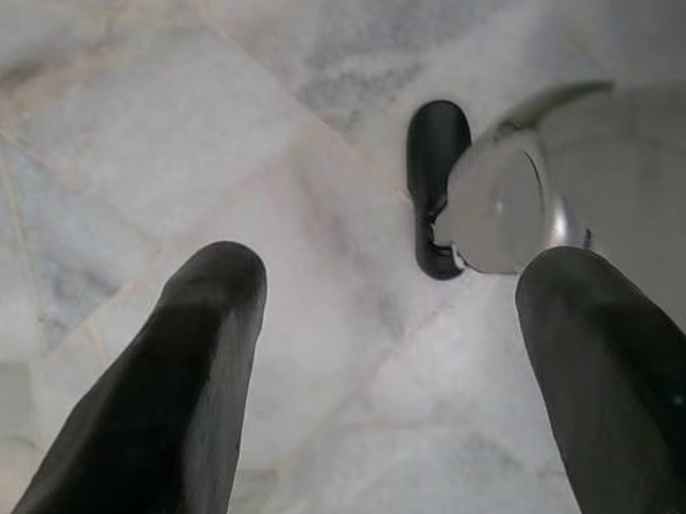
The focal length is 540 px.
estimated depth of the spot at (10, 77)	57.9 centimetres
straight-line distance the spot at (648, 14) to the marble floor @ (192, 89)	48.9 centimetres
the spot at (329, 428) to the spot at (10, 77) dist	53.0 centimetres
the marble floor @ (192, 89) z distance from camera	58.1 centimetres
the spot at (37, 57) depth from viewpoint	57.4 centimetres
